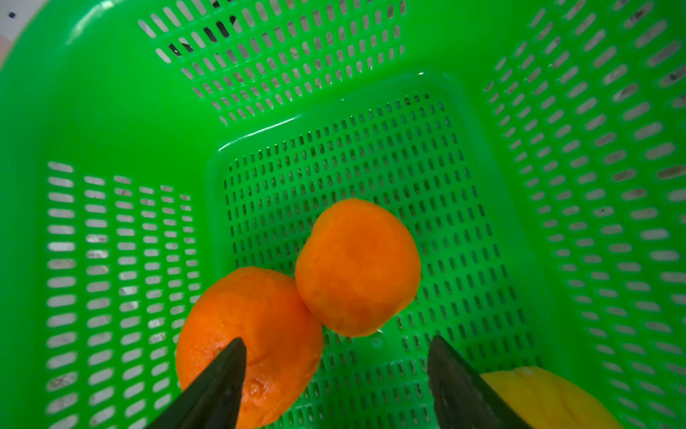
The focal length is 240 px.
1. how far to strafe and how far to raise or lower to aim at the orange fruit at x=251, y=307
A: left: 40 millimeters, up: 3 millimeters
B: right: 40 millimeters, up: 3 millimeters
A
